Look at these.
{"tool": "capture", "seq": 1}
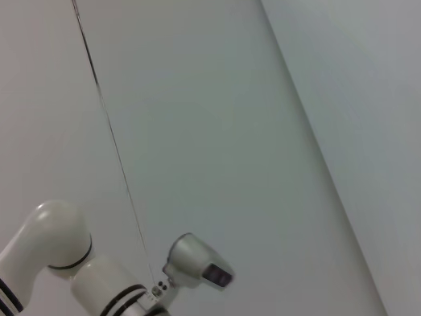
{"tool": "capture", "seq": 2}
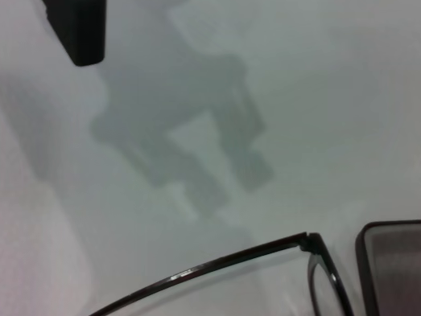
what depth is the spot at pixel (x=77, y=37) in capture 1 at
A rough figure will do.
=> The spot at pixel (x=77, y=37) in capture 1 sits about 87cm away.
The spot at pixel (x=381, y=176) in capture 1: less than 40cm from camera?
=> nope
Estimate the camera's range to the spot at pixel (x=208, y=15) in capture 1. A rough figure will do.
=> The camera is 91cm from the spot at pixel (x=208, y=15) in capture 1.
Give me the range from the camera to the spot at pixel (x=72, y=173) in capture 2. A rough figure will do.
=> I'd say 27cm.
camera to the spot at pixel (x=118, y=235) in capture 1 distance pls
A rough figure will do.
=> 80cm from the camera.
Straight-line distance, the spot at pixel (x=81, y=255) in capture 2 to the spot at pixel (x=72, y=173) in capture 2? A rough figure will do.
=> I'd say 5cm.
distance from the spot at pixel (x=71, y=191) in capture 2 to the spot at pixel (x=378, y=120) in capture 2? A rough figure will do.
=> Approximately 17cm.
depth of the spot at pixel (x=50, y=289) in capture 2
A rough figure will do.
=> 25cm, roughly.
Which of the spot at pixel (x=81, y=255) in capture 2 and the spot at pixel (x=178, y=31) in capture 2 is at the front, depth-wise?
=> Closer: the spot at pixel (x=81, y=255) in capture 2
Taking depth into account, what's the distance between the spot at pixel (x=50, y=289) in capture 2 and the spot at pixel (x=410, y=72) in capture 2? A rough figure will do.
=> Straight line: 23cm.
